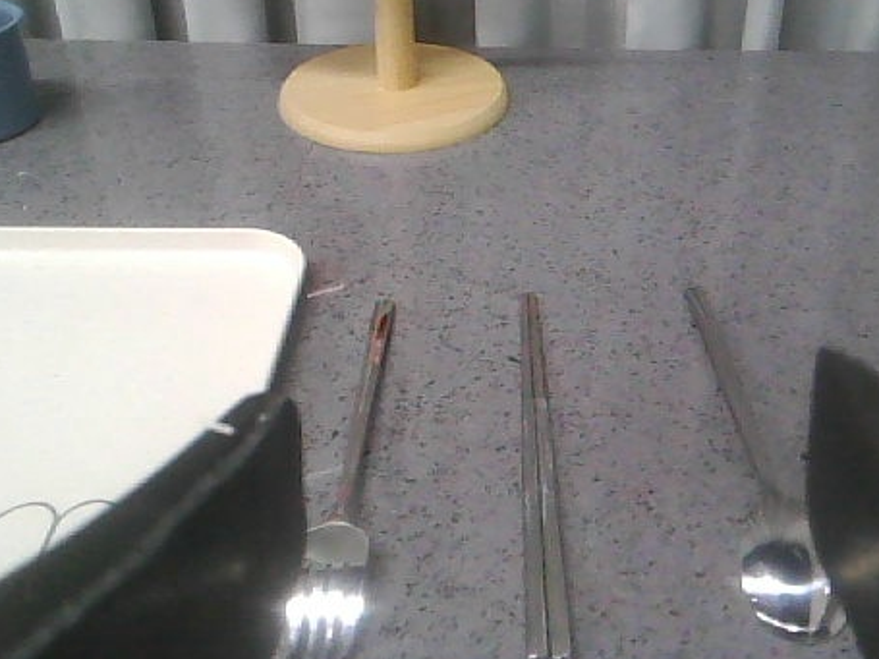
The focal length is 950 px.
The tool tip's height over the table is 0.190 m.
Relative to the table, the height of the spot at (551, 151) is 0.000 m.
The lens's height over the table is 0.278 m.
